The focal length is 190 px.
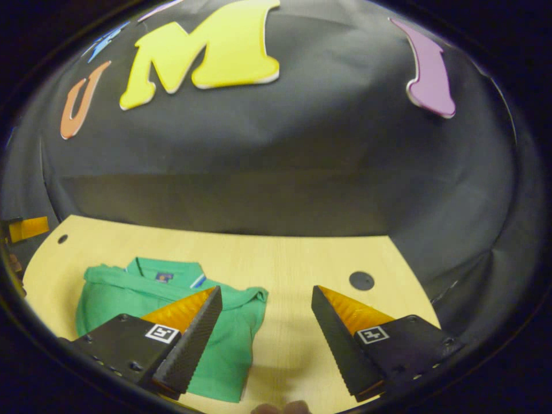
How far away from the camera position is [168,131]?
0.270 meters

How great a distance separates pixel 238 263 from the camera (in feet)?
1.093

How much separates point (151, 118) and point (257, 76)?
0.216 metres

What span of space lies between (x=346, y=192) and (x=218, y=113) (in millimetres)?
285

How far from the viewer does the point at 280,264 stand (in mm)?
335

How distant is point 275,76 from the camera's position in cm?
21.6

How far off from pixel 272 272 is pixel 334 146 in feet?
0.895

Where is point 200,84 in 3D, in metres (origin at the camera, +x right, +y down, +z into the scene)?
(-0.121, -0.233, 0.221)

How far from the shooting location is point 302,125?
0.265 m

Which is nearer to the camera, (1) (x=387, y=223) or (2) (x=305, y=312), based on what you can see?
(2) (x=305, y=312)

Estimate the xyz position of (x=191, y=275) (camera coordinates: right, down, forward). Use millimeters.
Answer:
(-151, 139, 283)

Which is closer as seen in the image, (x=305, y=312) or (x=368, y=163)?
(x=305, y=312)

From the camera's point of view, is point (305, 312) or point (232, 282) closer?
point (305, 312)

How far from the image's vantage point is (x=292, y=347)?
7.24 inches

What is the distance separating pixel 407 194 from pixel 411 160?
3.53 inches

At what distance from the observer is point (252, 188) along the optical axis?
34.0 centimetres

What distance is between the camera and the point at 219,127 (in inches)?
10.65
